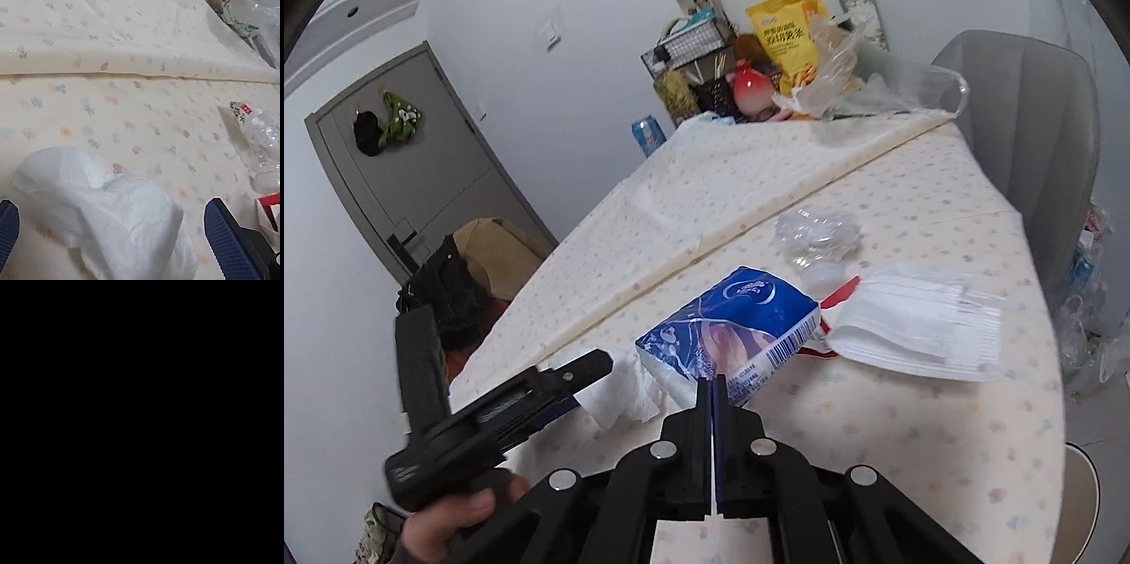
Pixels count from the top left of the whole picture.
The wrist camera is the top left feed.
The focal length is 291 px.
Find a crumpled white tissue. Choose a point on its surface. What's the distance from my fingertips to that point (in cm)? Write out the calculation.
Where the fingertips would meet: pixel (109, 203), depth ≈ 13.1 cm
Crumpled white tissue: pixel (120, 227), depth ≈ 11.5 cm
Forward = object depth - fingertip depth = 11.5 - 13.1 = -1.6 cm
Right of the fingertips ≈ 0.4 cm
Down from the fingertips ≈ 0.6 cm
Total distance = √(forward² + right² + down²) = √((-1.6)² + 0.4² + 0.6²) = 1.8 cm
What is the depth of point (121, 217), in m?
0.12
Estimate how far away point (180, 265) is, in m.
0.12
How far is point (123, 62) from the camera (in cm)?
21.3
